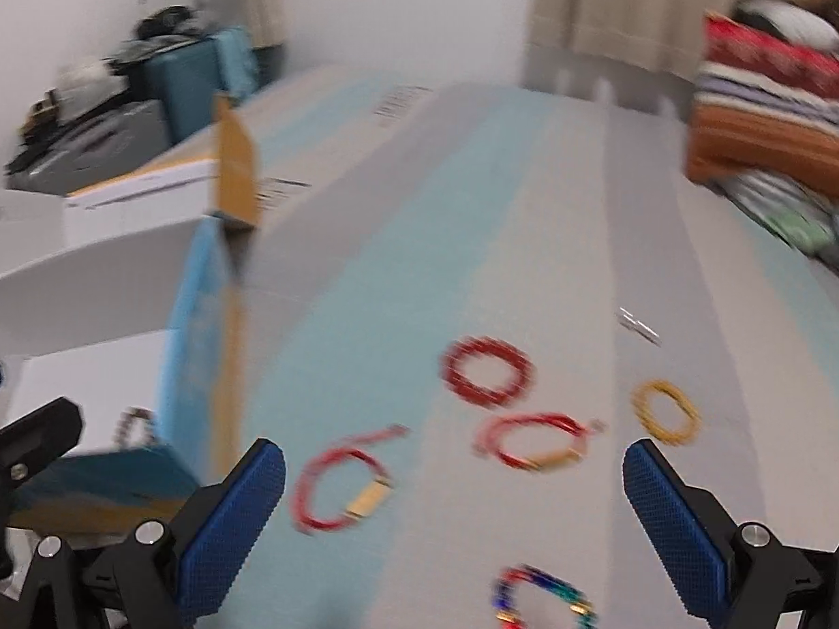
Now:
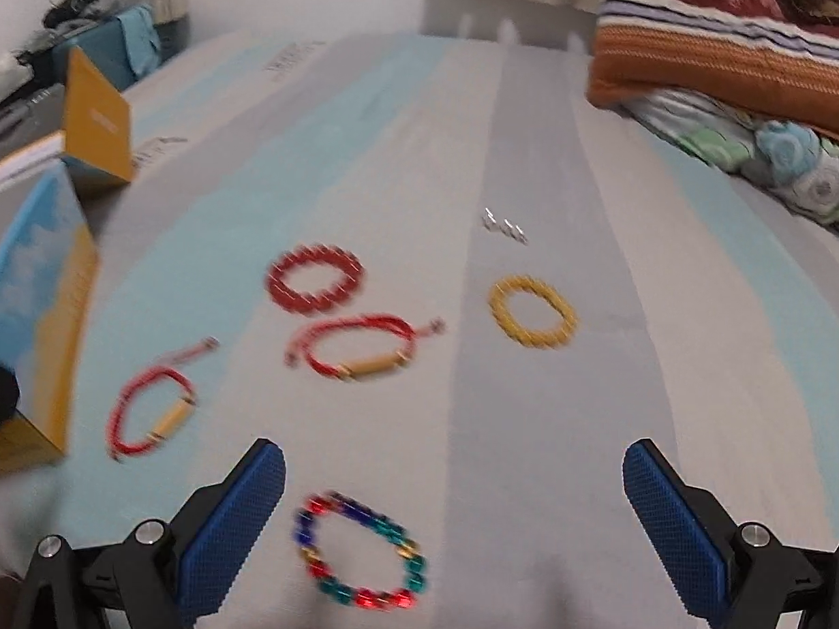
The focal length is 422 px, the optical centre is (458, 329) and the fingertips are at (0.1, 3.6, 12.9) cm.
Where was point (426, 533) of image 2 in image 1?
[596, 594]
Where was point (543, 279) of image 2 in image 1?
[675, 382]
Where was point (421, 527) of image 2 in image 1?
[592, 589]
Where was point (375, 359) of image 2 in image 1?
[553, 453]
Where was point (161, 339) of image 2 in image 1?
[342, 418]
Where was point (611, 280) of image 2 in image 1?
[723, 381]
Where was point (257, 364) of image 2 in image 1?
[447, 453]
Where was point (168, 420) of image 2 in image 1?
[362, 499]
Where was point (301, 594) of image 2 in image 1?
out of view
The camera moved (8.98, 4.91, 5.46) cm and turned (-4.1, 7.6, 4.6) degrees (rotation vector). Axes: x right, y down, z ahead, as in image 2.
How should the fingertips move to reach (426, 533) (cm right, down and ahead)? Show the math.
In image 1: (596, 594)
Lens distortion: too large to triangulate
Estimated depth: about 19.7 cm
Right of the camera: about -1.6 cm
Down from the camera: about 10.4 cm
Offset = (right, down, depth) - fingertips = (-1.6, 10.4, 19.7) - (0.1, 3.6, 12.9) = (-1.7, 6.8, 6.8) cm
Would the fingertips close on that exact spot? no
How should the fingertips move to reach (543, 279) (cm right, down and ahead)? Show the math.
In image 1: (675, 382)
Lens distortion: too large to triangulate
Estimated depth: about 33.8 cm
Right of the camera = (x - centre x) * depth / focal length = (543 - 458) * 33.8 / 422 = 6.8 cm
Down from the camera = (y - centre y) * depth / focal length = (279 - 329) * 33.8 / 422 = -4.0 cm
Offset = (right, down, depth) - fingertips = (6.8, -4.0, 33.8) - (0.1, 3.6, 12.9) = (6.7, -7.6, 20.9) cm
Would the fingertips close on that exact spot? no
